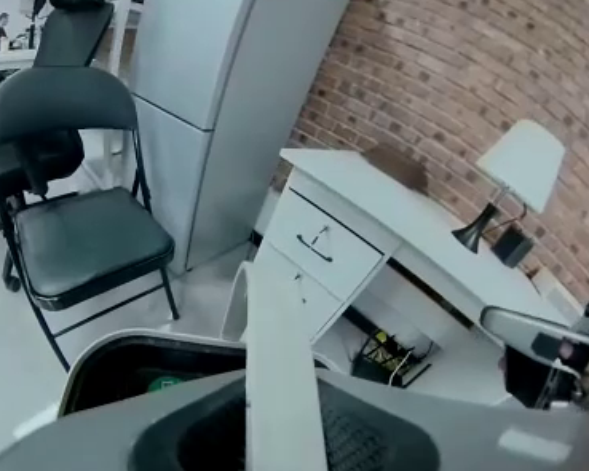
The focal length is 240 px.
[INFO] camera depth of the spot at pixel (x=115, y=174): 100 cm
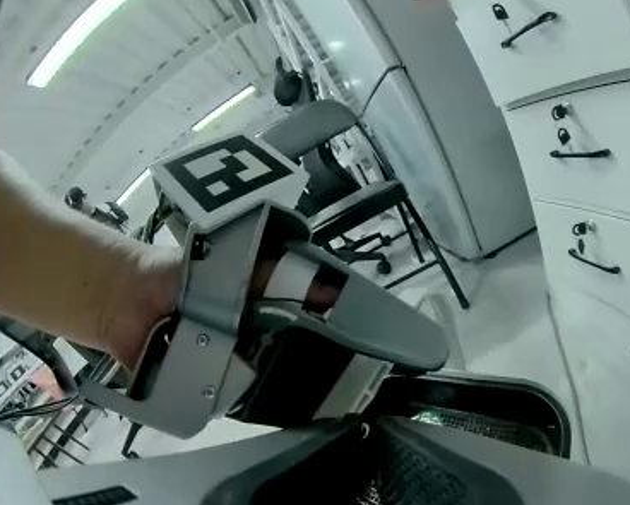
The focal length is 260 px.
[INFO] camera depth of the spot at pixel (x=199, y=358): 10 cm
